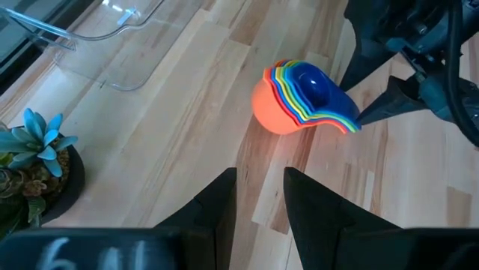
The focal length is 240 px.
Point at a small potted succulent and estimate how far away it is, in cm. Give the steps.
Pixel: (42, 171)
Endpoints: (42, 117), (42, 223)
Size in the image = 223 − 117 = 106 px
Physical size ≈ 9.5 cm
Depth = focal length × physical size / size in the image = 240 × 9.5 / 106 = 21.5 cm
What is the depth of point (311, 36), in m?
0.41
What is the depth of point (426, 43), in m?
0.20
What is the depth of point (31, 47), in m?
0.34
